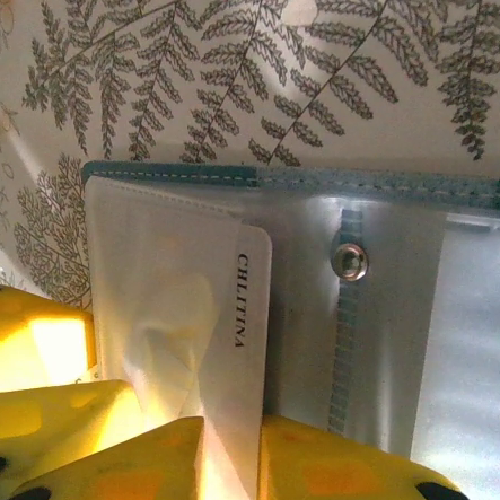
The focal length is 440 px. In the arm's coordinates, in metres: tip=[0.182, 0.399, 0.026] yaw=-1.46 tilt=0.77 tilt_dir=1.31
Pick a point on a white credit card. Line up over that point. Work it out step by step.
White credit card: pixel (240, 316)
Spot straight below the gripper: (239, 433)
Gap right in the image ≈ 0.001 m
Gap up in the image ≈ 0.027 m
Image right, in the arm's axes = (cos(yaw), sin(yaw)) = (cos(-1.46), sin(-1.46)) = (0.111, -0.994)
Image up, in the arm's axes = (-sin(yaw), cos(yaw)) = (0.994, 0.111)
Move = gap right * image right + gap up * image up = 0.001 * (0.111, -0.994) + 0.027 * (0.994, 0.111) = (0.027, 0.002) m
Target = tip + move = (0.182, 0.399) + (0.027, 0.002) = (0.209, 0.401) m
Length of the move = sqrt(0.027^2 + 0.002^2) = 0.027 m
Lined up to begin with (within 0.02 m)? 0.027 >= 0.02, so no
